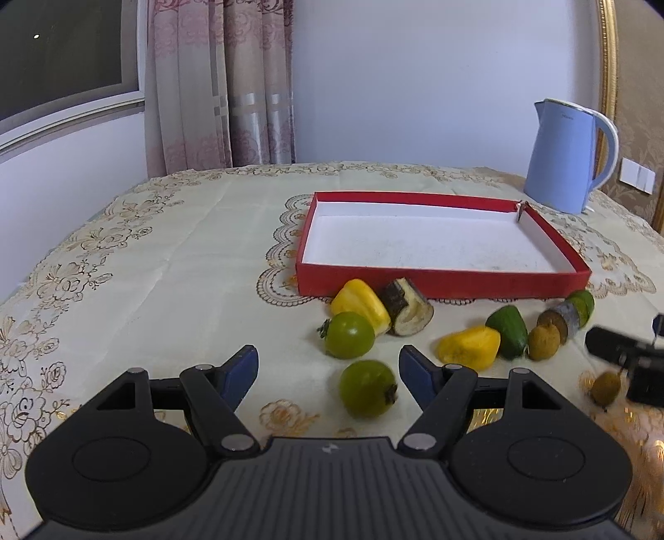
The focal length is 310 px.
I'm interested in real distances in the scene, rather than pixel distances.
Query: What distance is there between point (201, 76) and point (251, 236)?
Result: Straight line: 683 mm.
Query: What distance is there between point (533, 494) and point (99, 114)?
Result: Straight line: 1069 mm.
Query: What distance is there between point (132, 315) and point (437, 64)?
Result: Straight line: 1246 mm.
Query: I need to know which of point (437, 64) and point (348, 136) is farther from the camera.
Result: Point (348, 136) is more distant.
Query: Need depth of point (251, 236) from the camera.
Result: 376 mm from the camera.
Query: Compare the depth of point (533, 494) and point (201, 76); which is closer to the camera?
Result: It's point (533, 494).
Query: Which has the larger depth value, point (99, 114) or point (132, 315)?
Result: Point (99, 114) is the farther one.
